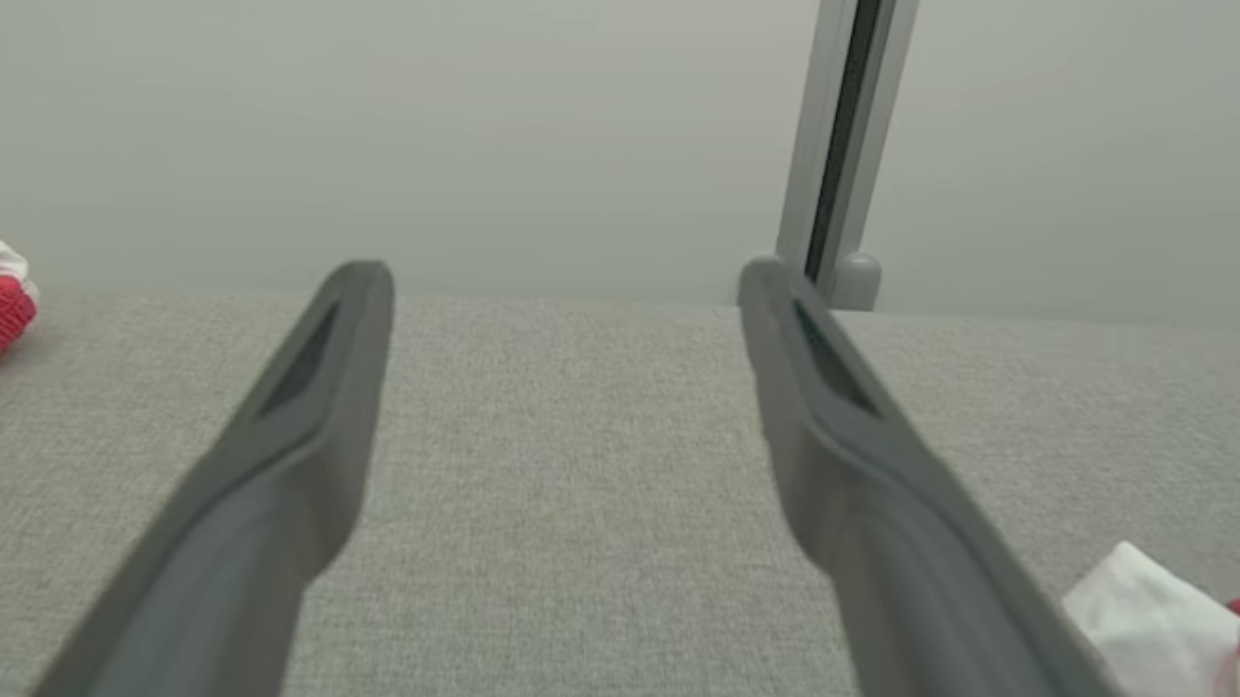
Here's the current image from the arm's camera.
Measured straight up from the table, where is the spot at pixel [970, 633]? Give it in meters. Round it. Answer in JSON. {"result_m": 0.15}
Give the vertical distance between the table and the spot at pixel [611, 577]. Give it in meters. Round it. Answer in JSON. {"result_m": 0.00}
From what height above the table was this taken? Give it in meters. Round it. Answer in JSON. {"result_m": 0.20}
